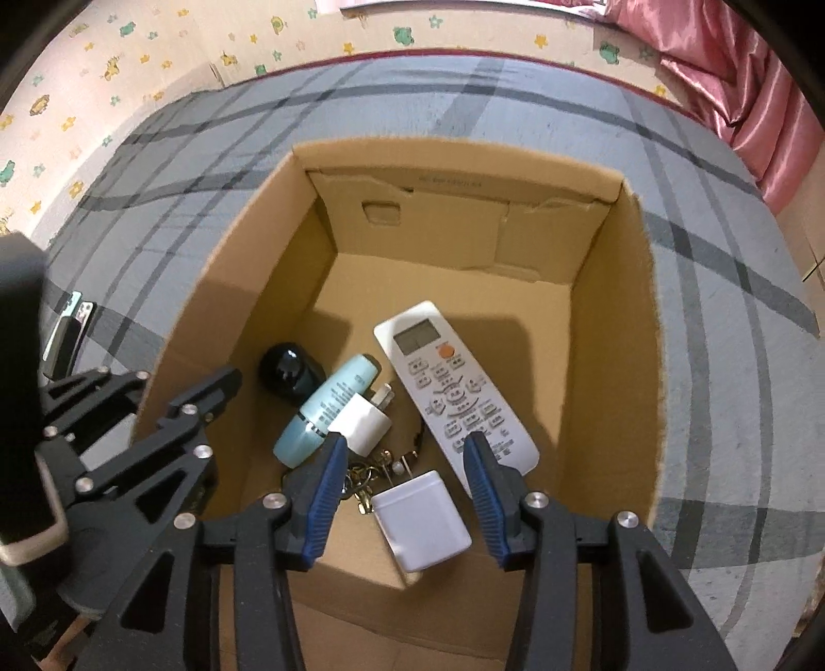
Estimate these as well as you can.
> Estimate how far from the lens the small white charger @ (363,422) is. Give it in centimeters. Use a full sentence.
From the viewpoint of this photo, the small white charger @ (363,422) is 18.3cm away.
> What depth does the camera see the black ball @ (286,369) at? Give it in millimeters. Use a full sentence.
The distance between the lens and the black ball @ (286,369) is 195mm.
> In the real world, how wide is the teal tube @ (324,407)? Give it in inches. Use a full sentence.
Side to side, the width of the teal tube @ (324,407) is about 0.9in.
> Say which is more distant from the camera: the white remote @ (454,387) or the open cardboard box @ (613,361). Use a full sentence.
Out of the white remote @ (454,387) and the open cardboard box @ (613,361), the one further from the camera is the white remote.
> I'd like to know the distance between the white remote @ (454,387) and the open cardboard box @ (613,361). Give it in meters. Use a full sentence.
The white remote @ (454,387) and the open cardboard box @ (613,361) sit about 0.094m from each other.
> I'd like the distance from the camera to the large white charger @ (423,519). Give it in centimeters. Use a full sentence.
Seen from the camera, the large white charger @ (423,519) lies at a depth of 15.5cm.
